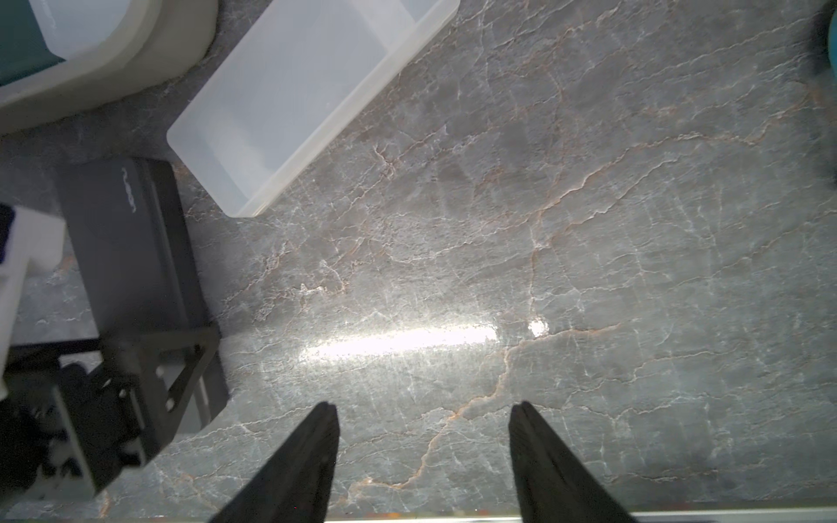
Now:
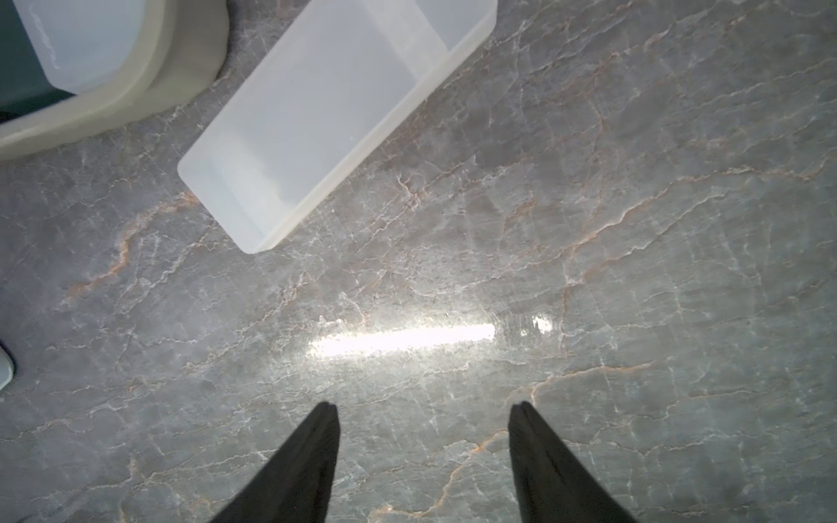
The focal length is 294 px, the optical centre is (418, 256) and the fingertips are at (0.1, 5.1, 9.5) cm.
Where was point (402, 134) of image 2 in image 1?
[378, 106]
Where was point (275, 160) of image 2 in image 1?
[258, 128]
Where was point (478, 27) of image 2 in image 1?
[441, 1]
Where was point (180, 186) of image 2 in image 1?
[171, 158]
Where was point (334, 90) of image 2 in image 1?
[312, 60]
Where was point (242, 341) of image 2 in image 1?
[227, 311]
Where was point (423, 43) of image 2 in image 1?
[394, 17]
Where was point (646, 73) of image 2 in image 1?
[599, 46]
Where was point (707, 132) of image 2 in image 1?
[657, 101]
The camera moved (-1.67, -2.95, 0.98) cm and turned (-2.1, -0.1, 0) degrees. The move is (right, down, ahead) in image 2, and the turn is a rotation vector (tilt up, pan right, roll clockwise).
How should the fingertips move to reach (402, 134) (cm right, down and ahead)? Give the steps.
In image 1: (378, 106)
Lens distortion: small, but non-square pixels can throw off triangulation
Depth by eye ≈ 18.3 cm
Right of the camera ≈ -1.0 cm
Down from the camera ≈ -7.1 cm
From the fingertips = (right, down, depth) − fingertips = (-1.0, -7.1, 18.3) − (0.1, 5.1, 9.5) = (-1.1, -12.2, 8.8) cm
Between the fingers? no
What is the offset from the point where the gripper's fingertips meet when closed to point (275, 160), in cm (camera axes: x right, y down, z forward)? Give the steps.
In image 1: (258, 128)
Lens distortion: small
With the camera's turn undone = (258, 128) rotated by (2.1, 0.1, 0) degrees = (256, 115)
Shift in y = 115 − 160 = -45 px
Pixels from centre = 115 − 256 = -141 px
Depth = (focal length × move down − pixels from centre × move ahead) ÷ shift = (294 × (-2.95) − (-141) × 0.98) ÷ (-45) = (-867.3 − (-138.18)) ÷ (-45) = -729.12 ÷ (-45) = 16.2 cm
Right of the camera ≈ -7.9 cm
Down from the camera ≈ -4.9 cm
From the fingertips = (right, down, depth) − fingertips = (-7.9, -4.9, 16.2) − (0.1, 5.1, 9.5) = (-8.0, -10.0, 6.7) cm
Between the fingers? no
